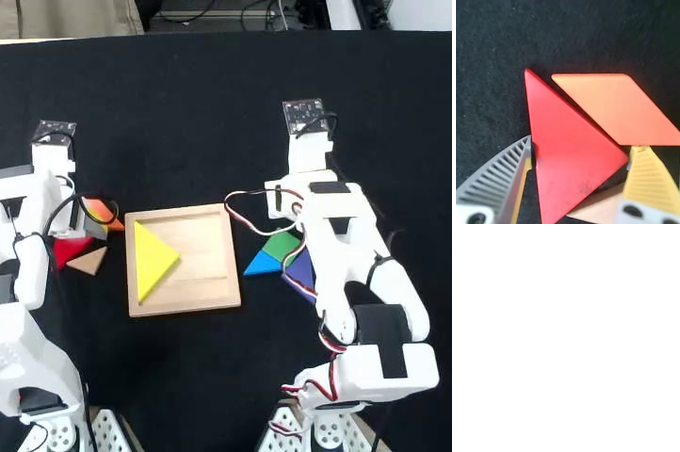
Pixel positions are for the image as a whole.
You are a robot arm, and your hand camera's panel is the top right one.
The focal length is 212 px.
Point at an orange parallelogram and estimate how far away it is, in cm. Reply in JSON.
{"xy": [620, 107], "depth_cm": 9.9}
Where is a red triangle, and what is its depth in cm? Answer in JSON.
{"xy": [565, 158], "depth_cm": 10.5}
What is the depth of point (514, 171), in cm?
9.6
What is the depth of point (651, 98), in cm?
10.1
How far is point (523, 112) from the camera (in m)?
0.10
